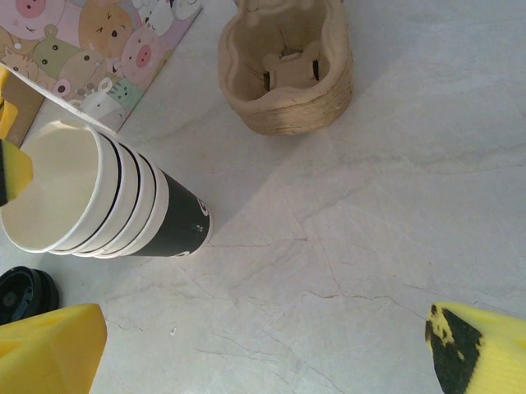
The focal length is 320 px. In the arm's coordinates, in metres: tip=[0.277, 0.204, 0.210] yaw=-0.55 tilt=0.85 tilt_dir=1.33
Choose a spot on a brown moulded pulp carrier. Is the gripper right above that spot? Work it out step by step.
Brown moulded pulp carrier: pixel (285, 65)
Where the gripper would land: (342, 314)
Error right in the picture ≈ -0.025 m
Error up in the picture ≈ 0.219 m
Picture right, in the arm's axes = (cos(yaw), sin(yaw)) = (cos(-0.55), sin(-0.55)) = (0.853, -0.523)
Picture up, in the arm's axes = (-sin(yaw), cos(yaw)) = (0.523, 0.853)
Move = error right × picture right + error up × picture up = -0.025 × (0.853, -0.523) + 0.219 × (0.523, 0.853) = (0.093, 0.200) m
Goal = tip + move = (0.277, 0.204) + (0.093, 0.200) = (0.370, 0.404) m
Length of the move = √(0.093² + 0.200²) = 0.221 m
Lined up (within 0.02 m)? 0.221 ≥ 0.02, so no
